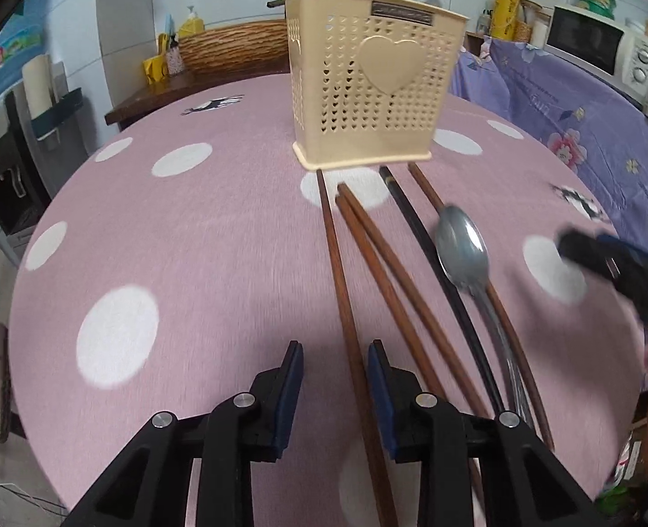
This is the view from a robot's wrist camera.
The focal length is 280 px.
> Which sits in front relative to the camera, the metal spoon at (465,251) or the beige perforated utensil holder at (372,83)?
The metal spoon is nearer.
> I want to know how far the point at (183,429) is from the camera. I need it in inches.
2.3 in, roughly.
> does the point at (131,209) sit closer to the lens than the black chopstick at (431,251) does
no
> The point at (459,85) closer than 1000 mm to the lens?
yes
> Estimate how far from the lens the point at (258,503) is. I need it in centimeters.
About 8.2 cm.
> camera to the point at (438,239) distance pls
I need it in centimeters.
I'd estimate 15.8 cm.
